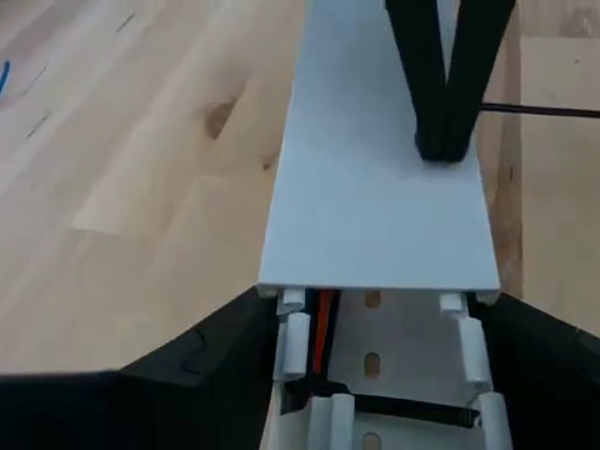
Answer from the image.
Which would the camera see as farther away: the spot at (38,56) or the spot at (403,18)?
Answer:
the spot at (38,56)
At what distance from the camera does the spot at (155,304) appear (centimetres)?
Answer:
16 centimeters
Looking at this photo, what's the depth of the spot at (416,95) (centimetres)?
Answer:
10 centimeters
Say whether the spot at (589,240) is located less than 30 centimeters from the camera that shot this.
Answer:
yes
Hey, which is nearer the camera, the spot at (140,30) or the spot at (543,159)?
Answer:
the spot at (543,159)
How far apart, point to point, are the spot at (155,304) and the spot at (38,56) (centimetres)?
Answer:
24 centimeters
